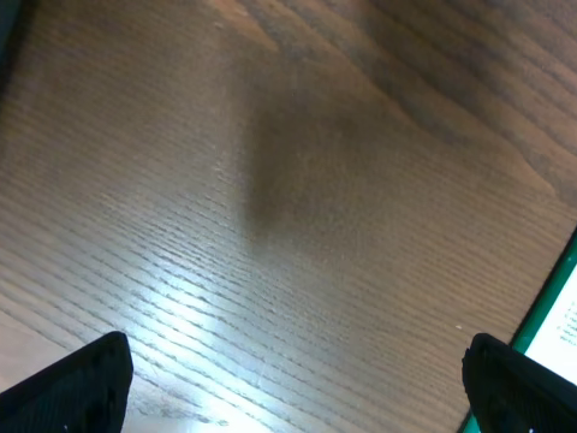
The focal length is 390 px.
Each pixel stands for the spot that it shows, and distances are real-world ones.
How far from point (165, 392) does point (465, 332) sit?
16.0 centimetres

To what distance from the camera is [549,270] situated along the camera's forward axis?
202 mm

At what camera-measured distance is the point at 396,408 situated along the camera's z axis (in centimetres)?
20.7

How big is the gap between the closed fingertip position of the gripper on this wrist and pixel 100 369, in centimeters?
4.3

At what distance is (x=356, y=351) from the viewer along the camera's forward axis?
0.20m

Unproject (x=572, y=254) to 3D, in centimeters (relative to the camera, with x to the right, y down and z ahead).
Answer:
(14.8, 2.0, 19.8)

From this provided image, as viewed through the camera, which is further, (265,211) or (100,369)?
(265,211)

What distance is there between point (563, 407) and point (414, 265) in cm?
14.1

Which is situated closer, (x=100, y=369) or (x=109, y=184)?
(x=100, y=369)

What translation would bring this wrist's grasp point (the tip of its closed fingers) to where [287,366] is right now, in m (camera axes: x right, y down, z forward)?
(-0.001, 0.044, 0.108)

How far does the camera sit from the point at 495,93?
0.19 metres

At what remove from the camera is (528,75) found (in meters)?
0.19

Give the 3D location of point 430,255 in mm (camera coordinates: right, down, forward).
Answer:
(73, 20, 200)

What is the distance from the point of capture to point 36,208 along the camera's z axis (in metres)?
0.19

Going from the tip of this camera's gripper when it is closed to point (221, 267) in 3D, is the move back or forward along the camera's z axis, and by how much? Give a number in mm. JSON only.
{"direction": "forward", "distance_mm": 102}

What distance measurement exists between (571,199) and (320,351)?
153 millimetres

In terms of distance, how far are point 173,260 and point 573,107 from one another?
8.57 inches

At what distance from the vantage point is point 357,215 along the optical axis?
197 mm

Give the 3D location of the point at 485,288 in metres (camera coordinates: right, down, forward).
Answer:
(0.103, 0.038, 0.202)

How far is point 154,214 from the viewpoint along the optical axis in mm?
194

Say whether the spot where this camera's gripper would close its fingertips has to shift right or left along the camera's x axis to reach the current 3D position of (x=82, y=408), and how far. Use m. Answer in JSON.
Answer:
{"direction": "left", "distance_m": 0.042}

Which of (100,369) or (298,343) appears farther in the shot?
(298,343)

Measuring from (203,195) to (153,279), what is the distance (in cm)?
5.0

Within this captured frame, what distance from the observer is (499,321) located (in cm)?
20.4

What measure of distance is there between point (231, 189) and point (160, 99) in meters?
0.06
